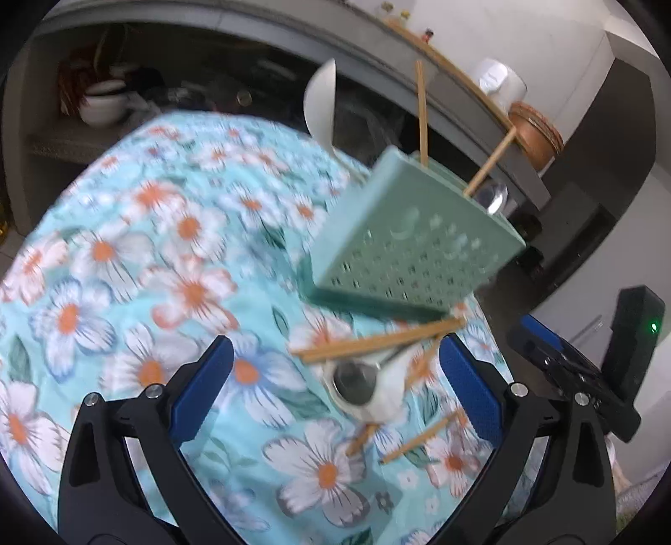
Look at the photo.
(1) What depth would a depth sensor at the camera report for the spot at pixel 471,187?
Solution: 8.7 inches
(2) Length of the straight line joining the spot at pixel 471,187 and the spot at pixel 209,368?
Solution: 10.1 inches
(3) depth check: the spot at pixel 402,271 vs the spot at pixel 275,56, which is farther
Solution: The spot at pixel 275,56
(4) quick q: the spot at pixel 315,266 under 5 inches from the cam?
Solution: No
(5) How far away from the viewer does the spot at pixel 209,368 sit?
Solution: 3.2 inches
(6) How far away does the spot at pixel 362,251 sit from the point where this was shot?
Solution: 7.2 inches
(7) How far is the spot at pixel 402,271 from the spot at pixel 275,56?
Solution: 30.5 inches
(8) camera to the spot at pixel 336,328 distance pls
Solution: 8.0 inches
